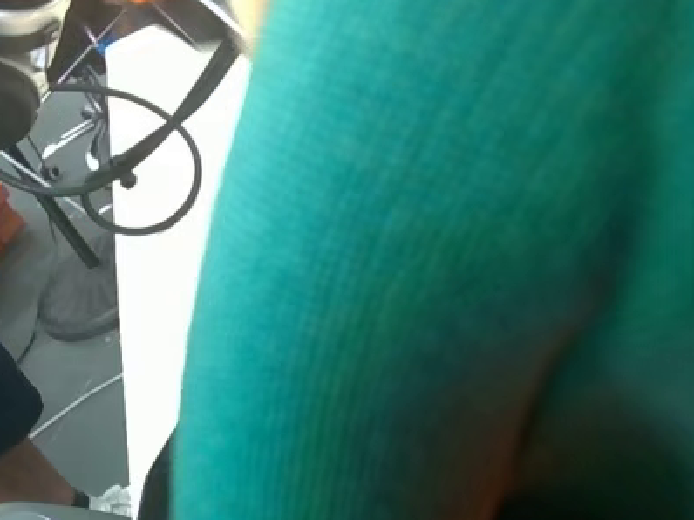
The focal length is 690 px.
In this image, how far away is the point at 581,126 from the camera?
0.061m

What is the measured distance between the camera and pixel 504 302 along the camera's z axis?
0.063 m

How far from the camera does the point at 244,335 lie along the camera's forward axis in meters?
0.060

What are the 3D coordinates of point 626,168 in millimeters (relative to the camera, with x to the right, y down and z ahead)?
(24, -8, 63)

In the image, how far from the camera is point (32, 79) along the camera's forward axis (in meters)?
0.316

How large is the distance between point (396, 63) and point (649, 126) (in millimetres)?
23

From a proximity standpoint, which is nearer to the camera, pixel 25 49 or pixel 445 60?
pixel 445 60

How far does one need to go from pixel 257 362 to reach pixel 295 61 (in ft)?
0.087

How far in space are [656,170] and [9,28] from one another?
302 mm

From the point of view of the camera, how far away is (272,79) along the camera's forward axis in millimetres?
60

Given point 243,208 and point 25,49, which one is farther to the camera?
point 25,49

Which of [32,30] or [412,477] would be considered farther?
[32,30]

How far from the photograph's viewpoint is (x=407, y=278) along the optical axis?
6.1cm

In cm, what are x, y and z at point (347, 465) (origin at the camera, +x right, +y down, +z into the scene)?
(0.0, 1.8, 6.0)

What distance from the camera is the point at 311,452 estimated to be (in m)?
0.060

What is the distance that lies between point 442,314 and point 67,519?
15.83 inches

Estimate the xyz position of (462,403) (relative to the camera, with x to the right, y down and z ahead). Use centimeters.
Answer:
(1.0, 1.3, 6.3)

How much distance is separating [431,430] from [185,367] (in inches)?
0.89

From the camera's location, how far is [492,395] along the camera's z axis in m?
0.064

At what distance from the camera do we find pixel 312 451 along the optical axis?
60 mm
